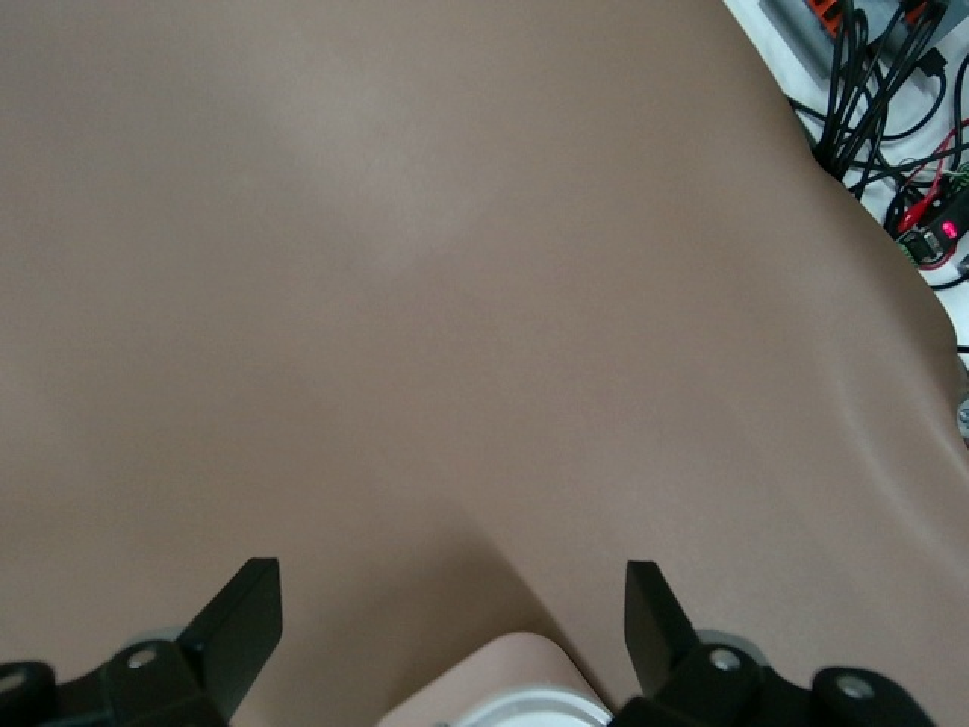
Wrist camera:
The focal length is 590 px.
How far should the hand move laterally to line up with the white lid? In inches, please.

right 1.5 inches

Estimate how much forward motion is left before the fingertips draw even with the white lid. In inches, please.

7.0 inches

